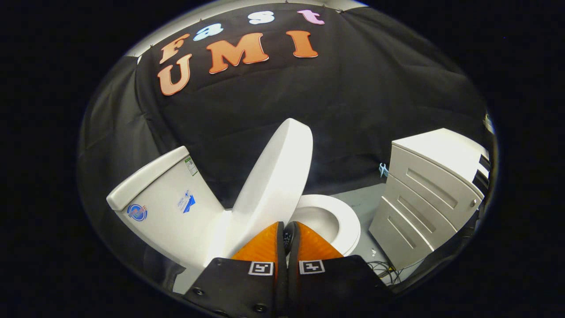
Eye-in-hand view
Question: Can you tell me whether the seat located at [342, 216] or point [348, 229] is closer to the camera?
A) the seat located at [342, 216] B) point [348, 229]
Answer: B

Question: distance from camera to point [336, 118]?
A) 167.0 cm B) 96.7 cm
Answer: B

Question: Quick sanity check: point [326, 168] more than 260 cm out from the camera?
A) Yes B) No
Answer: B

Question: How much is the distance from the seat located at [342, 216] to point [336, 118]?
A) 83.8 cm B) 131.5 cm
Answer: A

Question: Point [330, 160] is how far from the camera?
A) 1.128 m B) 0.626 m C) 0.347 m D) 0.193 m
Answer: A

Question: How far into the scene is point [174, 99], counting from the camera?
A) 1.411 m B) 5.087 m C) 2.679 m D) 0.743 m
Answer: D

